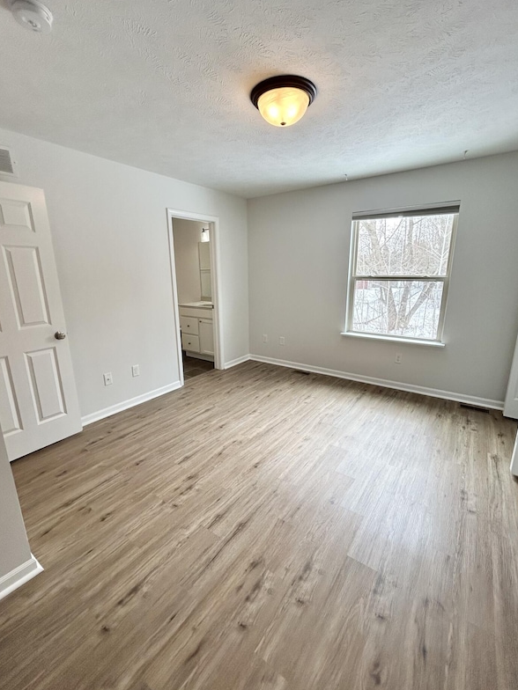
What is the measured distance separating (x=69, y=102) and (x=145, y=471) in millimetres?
2501

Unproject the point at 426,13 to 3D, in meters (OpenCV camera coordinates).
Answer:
(0.69, -1.37, 1.22)

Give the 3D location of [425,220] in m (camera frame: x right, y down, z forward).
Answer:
(1.84, -1.37, 3.26)

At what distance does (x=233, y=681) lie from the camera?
3.53 ft

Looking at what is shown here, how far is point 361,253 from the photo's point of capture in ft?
12.2

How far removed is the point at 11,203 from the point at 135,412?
6.84ft

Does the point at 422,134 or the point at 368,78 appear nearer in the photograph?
the point at 368,78

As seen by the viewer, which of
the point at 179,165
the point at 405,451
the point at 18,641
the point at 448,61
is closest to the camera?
the point at 18,641

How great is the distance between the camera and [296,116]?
1.75 meters

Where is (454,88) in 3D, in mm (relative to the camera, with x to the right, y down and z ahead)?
(1144, -1506, 1735)

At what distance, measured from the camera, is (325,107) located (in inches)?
75.4

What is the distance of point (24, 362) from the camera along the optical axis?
2.30 metres

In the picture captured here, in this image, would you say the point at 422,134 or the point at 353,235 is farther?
the point at 353,235

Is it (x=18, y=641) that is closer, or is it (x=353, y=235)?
(x=18, y=641)

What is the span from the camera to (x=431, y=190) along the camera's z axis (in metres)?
3.14

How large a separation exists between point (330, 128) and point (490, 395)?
9.99ft

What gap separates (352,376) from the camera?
13.2 ft

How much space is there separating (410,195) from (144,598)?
4039 mm

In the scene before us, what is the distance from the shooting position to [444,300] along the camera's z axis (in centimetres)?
327

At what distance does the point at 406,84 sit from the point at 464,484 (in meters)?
2.57

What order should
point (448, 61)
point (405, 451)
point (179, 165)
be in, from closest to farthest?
point (448, 61) < point (405, 451) < point (179, 165)

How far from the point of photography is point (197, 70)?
5.02 feet

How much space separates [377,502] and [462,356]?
7.07 feet
